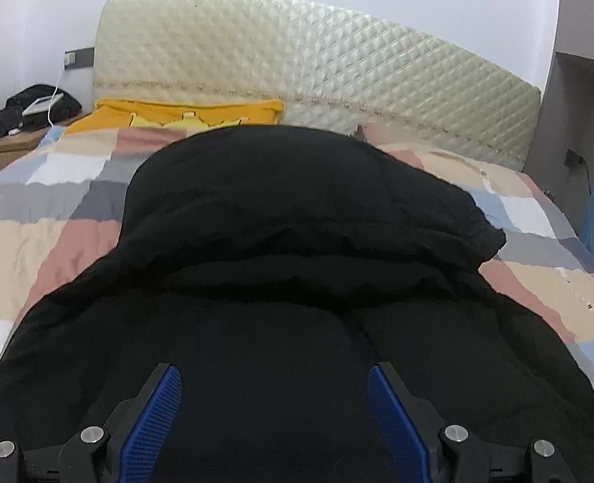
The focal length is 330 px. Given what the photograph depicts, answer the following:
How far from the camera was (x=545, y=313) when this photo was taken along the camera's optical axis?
1.494 feet

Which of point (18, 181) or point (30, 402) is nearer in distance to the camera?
point (30, 402)

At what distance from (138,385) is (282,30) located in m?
1.111

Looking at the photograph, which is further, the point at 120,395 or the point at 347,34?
the point at 347,34

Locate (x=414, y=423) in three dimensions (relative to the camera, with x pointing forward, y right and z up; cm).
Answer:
(7.5, 3.3, -4.8)

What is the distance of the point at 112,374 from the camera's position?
0.196 metres

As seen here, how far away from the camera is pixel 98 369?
195mm

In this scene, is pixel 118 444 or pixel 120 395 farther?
pixel 120 395

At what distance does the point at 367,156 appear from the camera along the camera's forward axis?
34.0 cm

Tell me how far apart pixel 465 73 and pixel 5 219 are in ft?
4.673

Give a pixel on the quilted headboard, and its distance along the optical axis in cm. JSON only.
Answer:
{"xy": [334, 72], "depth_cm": 102.7}

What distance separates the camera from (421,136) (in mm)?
1129

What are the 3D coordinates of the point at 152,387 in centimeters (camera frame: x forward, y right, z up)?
(8.9, -4.5, -4.5)

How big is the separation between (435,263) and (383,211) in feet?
0.280

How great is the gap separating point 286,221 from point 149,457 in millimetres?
232

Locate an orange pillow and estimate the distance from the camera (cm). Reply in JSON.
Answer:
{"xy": [184, 112], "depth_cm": 88.8}

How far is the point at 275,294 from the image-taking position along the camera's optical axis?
0.297 meters

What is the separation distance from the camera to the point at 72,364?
18.9 centimetres

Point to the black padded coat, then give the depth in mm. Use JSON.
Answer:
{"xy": [281, 292], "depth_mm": 297}

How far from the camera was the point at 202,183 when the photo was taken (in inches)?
11.67
